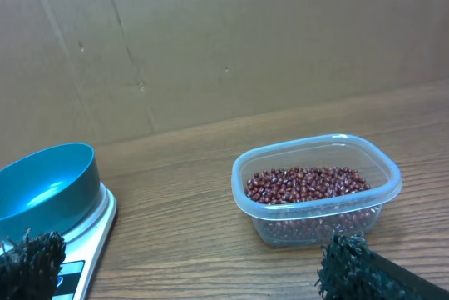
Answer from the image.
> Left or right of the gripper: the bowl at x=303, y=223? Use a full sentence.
The bowl at x=303, y=223 lies to the gripper's right.
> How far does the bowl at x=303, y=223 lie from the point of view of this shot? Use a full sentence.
The camera sees the bowl at x=303, y=223 at a depth of 0.258 meters.
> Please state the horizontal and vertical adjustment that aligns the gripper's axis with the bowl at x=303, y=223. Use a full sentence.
To line the gripper up with the bowl at x=303, y=223 in its own frame, it should move 0.102 meters right and 0.102 meters down.
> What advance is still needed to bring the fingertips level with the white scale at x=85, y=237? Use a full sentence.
In the pointing direction, the distance still to close between the jaws and the white scale is 0.193 meters.
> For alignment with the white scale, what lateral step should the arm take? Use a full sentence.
Laterally, the white scale lies away from the gripper tips by 0.144 meters left.
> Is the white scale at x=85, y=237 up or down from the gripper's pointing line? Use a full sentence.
For pointing at the white scale at x=85, y=237, the required vertical shift in the gripper's own frame is down.
